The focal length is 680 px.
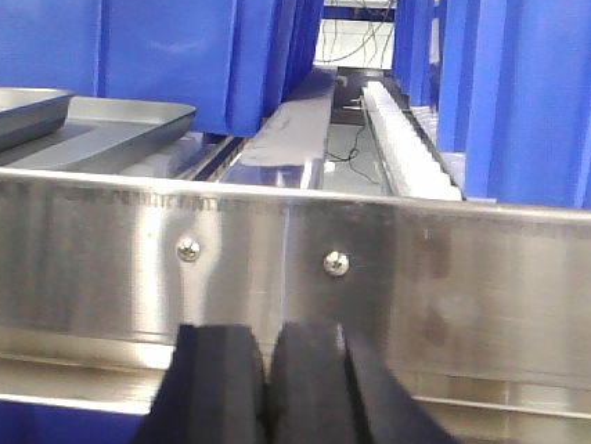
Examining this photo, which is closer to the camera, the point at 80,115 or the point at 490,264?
the point at 490,264

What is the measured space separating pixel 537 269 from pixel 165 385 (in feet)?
0.580

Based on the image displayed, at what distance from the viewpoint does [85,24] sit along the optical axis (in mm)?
493

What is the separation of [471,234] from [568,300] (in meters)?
0.040

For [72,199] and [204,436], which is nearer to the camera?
[204,436]

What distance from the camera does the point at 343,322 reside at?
0.252m

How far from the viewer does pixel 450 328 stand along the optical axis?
250 millimetres

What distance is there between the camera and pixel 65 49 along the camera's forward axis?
1.640ft

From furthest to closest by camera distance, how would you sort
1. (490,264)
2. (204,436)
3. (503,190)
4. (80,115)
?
(80,115)
(503,190)
(490,264)
(204,436)

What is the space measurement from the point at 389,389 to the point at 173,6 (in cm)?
44.1

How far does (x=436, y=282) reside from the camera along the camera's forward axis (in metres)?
0.246

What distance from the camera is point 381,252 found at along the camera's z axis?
244 millimetres

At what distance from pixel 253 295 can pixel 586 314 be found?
114 mm

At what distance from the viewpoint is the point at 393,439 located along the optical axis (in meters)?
0.081

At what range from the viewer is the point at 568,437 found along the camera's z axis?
25.7 cm

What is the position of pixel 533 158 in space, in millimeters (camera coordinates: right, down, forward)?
(93, -25, 275)

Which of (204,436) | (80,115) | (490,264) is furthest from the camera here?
(80,115)

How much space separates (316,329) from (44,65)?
18.15 inches

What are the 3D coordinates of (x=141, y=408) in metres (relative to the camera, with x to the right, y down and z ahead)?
(-0.058, 0.071, 0.262)

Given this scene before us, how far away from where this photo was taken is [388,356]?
0.254m

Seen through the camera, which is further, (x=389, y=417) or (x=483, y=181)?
(x=483, y=181)

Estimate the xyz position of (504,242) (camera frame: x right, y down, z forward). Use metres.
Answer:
(0.071, 0.007, 0.239)
